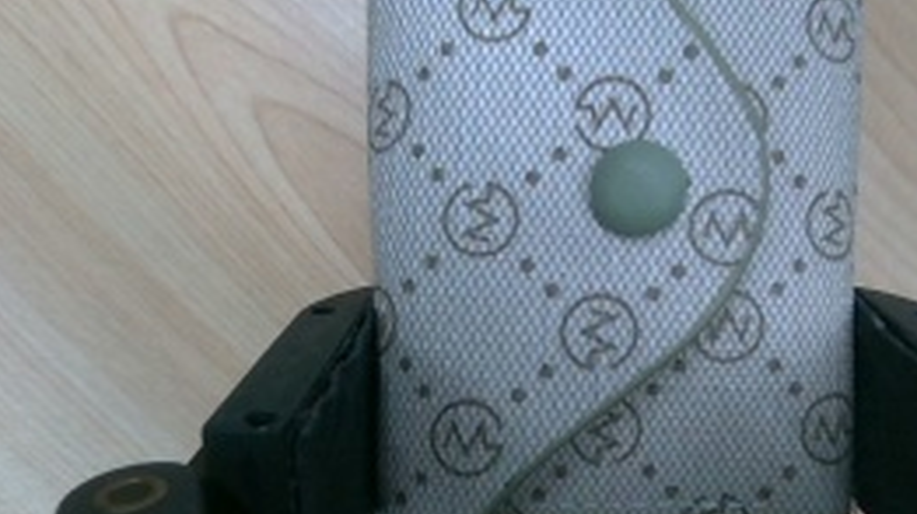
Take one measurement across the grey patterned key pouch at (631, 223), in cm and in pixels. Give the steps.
Physical size ≈ 5.5 cm
Endpoints: (376, 223), (852, 223)
Apparent size = 852 − 376 = 476 px
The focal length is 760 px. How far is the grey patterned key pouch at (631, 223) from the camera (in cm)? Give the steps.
Distance from the camera = focal length × physical size ÷ apparent size = 760 × 5.5 ÷ 476 = 8.8 cm
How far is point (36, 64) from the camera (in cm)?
17.8
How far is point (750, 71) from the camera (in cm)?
8.5
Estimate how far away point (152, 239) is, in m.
0.181
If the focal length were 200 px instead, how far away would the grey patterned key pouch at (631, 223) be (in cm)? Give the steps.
Distance from the camera = focal length × physical size ÷ apparent size = 200 × 5.5 ÷ 476 = 2.3 cm
